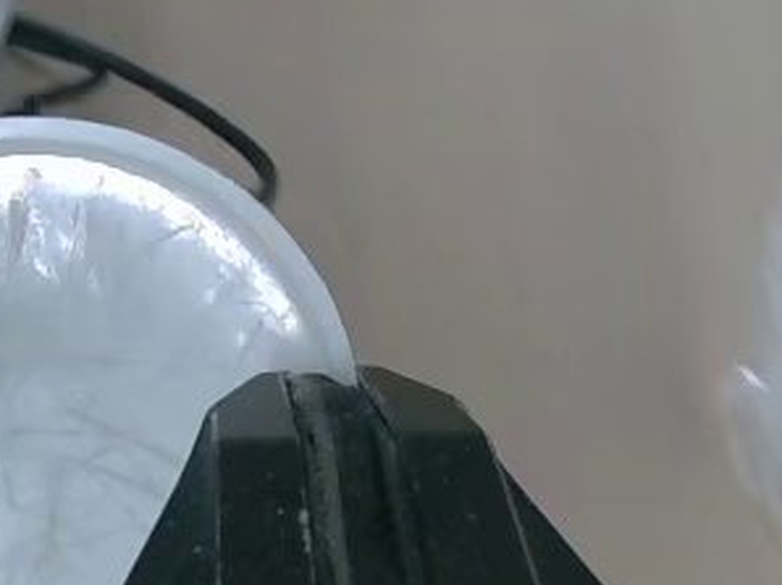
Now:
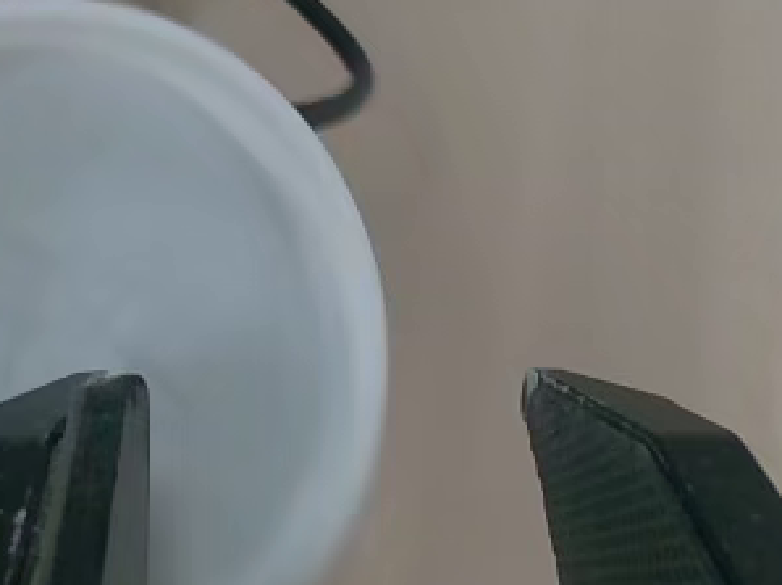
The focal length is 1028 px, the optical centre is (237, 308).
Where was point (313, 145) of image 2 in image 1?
moved
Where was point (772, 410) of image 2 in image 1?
[694, 403]
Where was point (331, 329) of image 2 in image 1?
moved
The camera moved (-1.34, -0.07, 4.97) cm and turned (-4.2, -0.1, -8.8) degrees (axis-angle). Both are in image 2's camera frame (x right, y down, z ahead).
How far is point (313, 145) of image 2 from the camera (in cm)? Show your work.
Same point in image 1: it moved, so can't triangulate
Depth by eye ≈ 10.1 cm
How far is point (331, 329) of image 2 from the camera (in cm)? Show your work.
Same point in image 1: it moved, so can't triangulate
Depth by eye ≈ 10.1 cm
